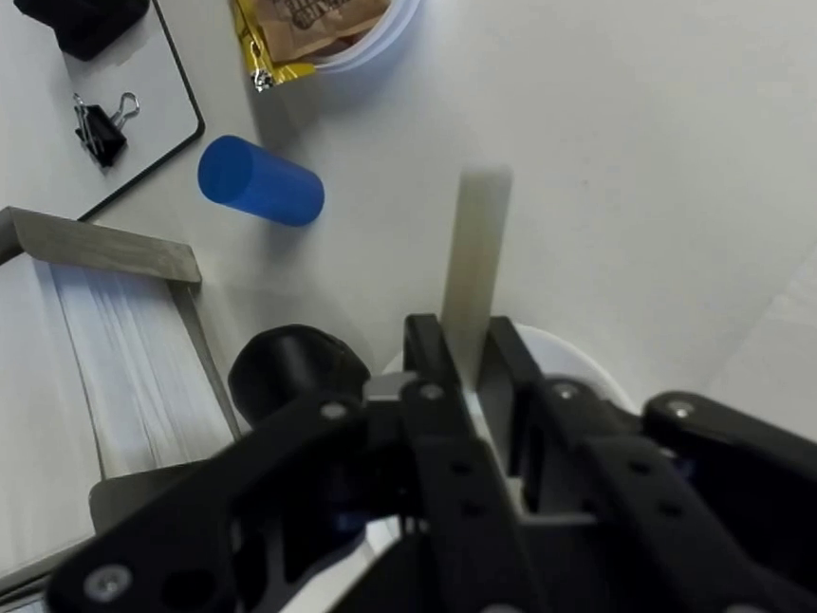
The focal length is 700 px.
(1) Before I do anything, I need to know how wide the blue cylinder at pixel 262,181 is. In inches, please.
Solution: 1.1 inches
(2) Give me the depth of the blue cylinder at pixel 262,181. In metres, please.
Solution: 0.299 metres
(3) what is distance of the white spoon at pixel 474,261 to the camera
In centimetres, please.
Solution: 16.1 centimetres
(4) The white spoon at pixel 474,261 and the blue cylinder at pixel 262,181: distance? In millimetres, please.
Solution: 157 millimetres
